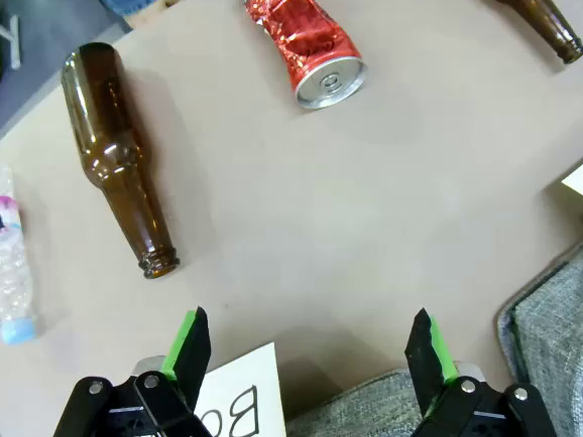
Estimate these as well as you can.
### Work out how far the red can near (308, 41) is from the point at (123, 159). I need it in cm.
14.4 cm

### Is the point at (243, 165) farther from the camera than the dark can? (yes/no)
I can't see the dark can here.

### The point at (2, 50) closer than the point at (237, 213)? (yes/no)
no

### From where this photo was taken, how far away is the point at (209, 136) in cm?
26.4 cm

